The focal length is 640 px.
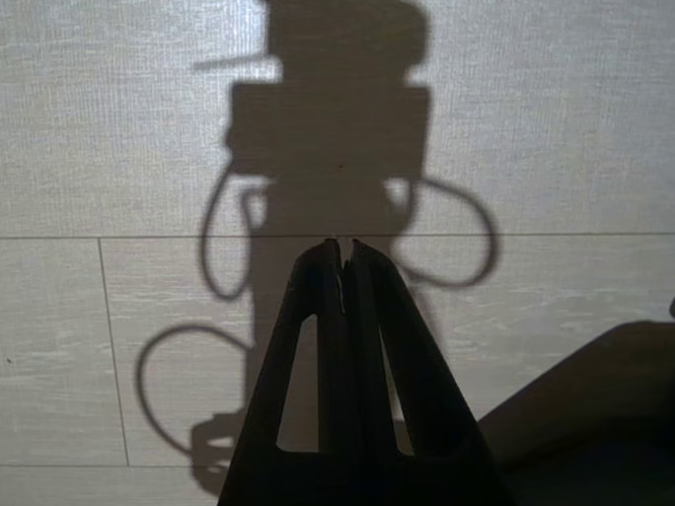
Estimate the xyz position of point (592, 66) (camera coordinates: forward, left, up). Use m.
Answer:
(0.425, -0.159, 0.117)

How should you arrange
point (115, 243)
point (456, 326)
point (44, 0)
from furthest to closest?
point (456, 326) > point (115, 243) > point (44, 0)

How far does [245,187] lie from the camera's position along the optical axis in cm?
43.3

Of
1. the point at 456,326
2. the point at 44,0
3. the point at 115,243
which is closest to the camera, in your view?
the point at 44,0

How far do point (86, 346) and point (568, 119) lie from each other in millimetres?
373

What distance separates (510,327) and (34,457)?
39.0 centimetres

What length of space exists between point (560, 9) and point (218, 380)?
0.34 metres

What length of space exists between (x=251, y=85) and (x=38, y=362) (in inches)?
10.28

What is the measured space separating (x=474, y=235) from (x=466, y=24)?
0.452ft

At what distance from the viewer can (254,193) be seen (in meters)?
0.43

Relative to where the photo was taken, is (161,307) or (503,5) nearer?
(503,5)

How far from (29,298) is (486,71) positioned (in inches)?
13.82

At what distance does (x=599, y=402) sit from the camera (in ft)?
1.67

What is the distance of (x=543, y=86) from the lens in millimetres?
426

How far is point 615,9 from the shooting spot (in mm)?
414

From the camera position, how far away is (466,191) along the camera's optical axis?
44.6 centimetres

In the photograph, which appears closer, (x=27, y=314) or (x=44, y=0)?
(x=44, y=0)

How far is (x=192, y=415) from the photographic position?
1.606 feet

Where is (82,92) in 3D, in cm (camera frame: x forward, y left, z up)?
(40.4, 16.4, 10.3)

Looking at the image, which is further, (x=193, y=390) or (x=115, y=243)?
(x=193, y=390)

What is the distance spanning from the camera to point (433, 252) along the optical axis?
46.0 cm

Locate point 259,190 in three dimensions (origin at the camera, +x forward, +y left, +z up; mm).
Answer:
(435, 54, 42)

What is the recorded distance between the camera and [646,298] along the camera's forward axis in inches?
19.01
